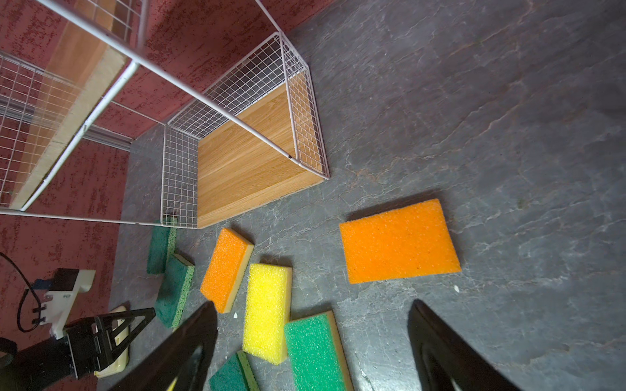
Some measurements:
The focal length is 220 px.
Of the yellow sponge at <268, 303> or the orange-topped sponge at <396, 243>, which would a right-moving sweep hit last?
Answer: The orange-topped sponge.
Treating the picture as a map oriented with south at the top, which is further south: the yellow sponge at <268, 303> or the orange-topped sponge at <396, 243>?
Answer: The orange-topped sponge.
If a crop box centered on the orange-topped sponge at <396, 243> were slid until it was centered on the yellow sponge at <268, 303>, would it slide right or left?
Answer: Left.
